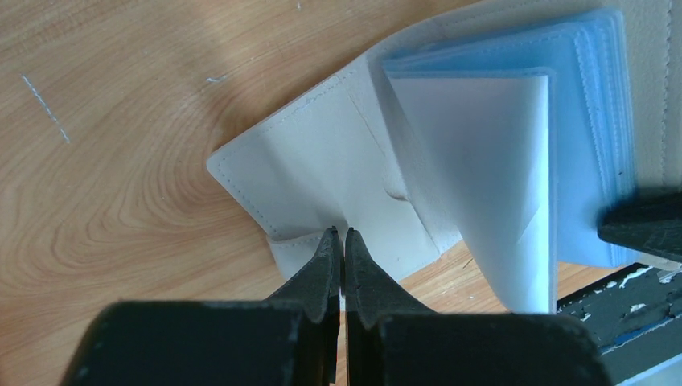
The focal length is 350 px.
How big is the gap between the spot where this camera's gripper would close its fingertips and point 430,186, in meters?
0.044

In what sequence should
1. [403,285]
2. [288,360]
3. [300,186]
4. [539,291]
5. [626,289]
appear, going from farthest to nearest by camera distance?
[626,289] → [403,285] → [300,186] → [539,291] → [288,360]

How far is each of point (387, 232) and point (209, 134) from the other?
0.284ft

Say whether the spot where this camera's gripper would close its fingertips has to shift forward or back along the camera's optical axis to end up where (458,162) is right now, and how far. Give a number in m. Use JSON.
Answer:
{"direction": "back", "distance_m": 0.029}

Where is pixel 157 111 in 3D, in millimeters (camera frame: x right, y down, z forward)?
(-67, -30, 122)

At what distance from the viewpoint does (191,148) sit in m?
0.130

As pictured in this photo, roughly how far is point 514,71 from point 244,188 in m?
0.103

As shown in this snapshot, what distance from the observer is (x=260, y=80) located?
4.93 inches

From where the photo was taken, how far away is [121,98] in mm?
118

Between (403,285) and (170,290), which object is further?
(403,285)

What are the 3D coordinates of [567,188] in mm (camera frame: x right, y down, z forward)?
(69, -2, 108)

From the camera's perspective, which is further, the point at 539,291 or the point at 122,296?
the point at 122,296

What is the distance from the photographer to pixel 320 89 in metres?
0.130

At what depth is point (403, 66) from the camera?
12.3 centimetres

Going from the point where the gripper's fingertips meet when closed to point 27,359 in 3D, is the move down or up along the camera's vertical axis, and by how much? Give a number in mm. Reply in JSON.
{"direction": "down", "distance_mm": 55}

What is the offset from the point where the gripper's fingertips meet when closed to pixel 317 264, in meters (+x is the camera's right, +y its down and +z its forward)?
(-0.007, 0.003, -0.047)

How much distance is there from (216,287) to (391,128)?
0.347 feet

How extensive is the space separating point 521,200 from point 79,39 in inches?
5.78

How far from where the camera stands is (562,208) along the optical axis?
0.113 m

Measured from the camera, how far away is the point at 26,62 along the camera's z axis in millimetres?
108

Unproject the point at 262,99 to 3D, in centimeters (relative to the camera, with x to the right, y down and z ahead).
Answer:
(-3.1, -3.6, 12.8)

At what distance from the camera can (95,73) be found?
4.44 inches

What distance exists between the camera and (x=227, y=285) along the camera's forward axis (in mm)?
160

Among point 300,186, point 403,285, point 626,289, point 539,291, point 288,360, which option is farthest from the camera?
point 626,289

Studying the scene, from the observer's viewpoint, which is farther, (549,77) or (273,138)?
(273,138)

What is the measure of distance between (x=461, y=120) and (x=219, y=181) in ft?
0.304
